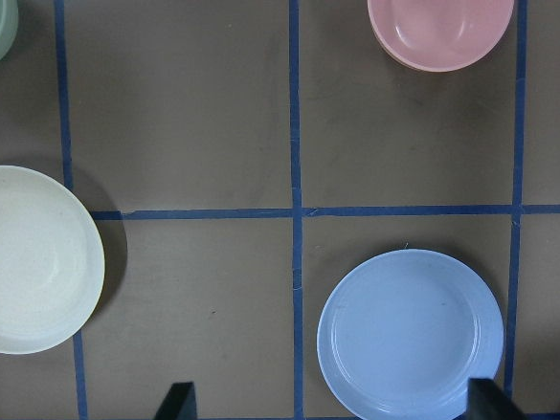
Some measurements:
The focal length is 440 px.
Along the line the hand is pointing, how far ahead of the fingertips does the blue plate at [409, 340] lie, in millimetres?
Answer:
327 mm more.
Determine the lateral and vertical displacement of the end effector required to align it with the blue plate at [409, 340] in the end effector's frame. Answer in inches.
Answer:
Aligning the claw with the blue plate at [409, 340] in gripper coordinates takes 4.4 in to the right and 3.9 in down.
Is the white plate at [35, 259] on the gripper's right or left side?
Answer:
Left!
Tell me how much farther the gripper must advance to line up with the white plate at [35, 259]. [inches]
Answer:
Around 12.3 in forward.
